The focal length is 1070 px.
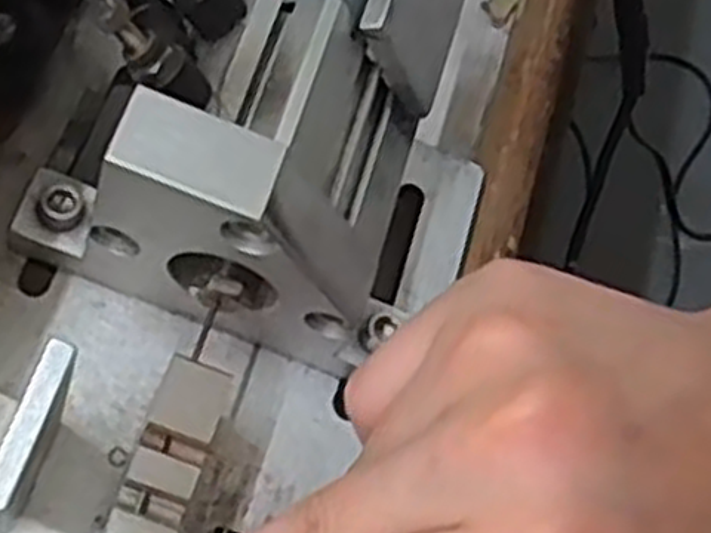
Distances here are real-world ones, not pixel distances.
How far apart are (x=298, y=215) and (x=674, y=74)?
116.1cm

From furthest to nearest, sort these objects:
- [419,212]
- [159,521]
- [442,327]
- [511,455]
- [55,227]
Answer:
[419,212], [55,227], [159,521], [442,327], [511,455]

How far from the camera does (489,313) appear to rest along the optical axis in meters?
0.193

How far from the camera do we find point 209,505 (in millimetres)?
271

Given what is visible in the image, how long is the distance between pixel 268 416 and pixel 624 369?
0.121 m

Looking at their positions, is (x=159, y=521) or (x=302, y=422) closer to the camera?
(x=159, y=521)

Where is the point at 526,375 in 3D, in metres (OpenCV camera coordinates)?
(0.028, 0.018, 0.179)

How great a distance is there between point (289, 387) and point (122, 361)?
0.150ft

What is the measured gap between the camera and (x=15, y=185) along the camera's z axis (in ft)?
0.941

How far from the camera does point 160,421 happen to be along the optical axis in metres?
0.243

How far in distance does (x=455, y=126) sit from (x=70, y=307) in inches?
5.81

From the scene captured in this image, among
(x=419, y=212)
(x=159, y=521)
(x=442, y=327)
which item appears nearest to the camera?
(x=442, y=327)

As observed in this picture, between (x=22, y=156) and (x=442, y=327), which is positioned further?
(x=22, y=156)

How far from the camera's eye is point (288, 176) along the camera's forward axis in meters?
0.239

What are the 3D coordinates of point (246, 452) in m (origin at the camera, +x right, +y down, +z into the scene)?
(-0.029, 0.049, 0.279)

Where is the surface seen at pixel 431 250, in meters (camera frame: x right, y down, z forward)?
(0.022, -0.005, 0.321)

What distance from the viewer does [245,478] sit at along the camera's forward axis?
27.7cm

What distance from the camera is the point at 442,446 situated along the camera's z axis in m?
0.182

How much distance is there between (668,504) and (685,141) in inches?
46.90

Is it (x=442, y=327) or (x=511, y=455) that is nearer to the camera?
(x=511, y=455)

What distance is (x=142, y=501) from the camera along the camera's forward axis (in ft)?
0.779

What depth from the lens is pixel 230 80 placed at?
251mm

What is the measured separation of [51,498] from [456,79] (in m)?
0.196
